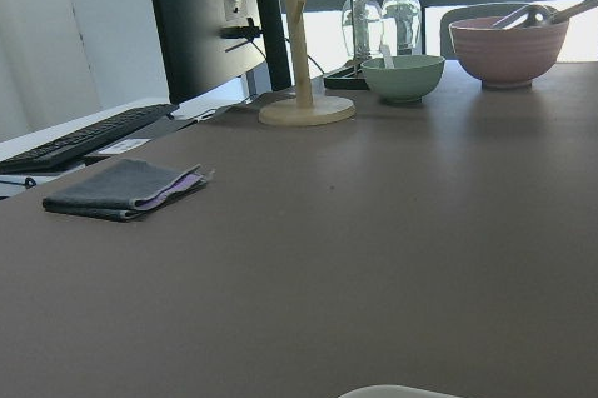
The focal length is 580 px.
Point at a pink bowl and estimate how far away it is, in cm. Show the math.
Position in the image: (507, 59)
Endpoints: (454, 50), (557, 55)
Span in pixels = √((557 − 454)² + (55 − 50)²) = 103 px
Physical span ≈ 16.2 cm
Distance = focal length × physical span ÷ span in pixels = 580 × 16.2 ÷ 103 = 91.2 cm
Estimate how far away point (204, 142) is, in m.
0.795
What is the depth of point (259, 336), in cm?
36.3
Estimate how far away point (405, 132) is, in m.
0.765
